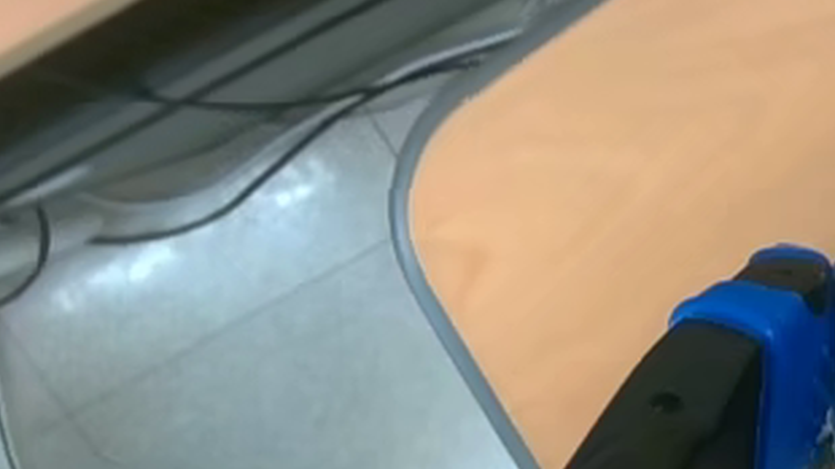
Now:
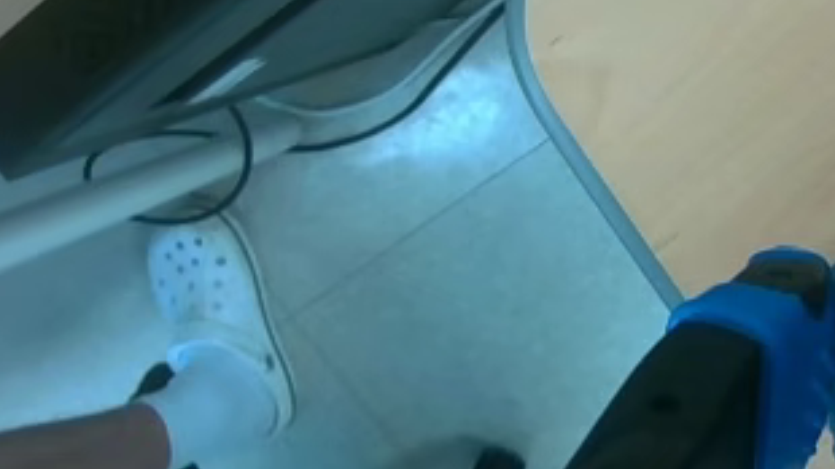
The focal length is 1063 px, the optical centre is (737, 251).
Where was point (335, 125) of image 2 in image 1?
[142, 219]
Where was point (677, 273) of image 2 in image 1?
[530, 436]
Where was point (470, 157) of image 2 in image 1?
[286, 262]
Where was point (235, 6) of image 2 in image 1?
[79, 126]
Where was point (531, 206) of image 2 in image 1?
[348, 315]
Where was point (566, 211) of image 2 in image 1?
[384, 322]
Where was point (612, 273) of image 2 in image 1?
[426, 386]
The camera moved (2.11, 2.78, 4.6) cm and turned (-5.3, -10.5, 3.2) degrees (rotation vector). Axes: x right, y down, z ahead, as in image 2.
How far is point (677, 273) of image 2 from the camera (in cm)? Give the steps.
Same point in image 1: (530, 436)
Lens distortion: small
Without the rotation = (530, 436) rotated by (5.3, 10.5, -3.2) degrees = (736, 339)
Parallax in y = 339 − 273 = 66 px
Pixels from centre = 339 − 251 = 88 px
Depth = (focal length × move down − pixels from centre × move ahead) / parallax = (1063 × 2.78 − 88 × 4.6) / 66 = (2955.14 − 404.8) / 66 = 2550.34 / 66 = 38.6 cm
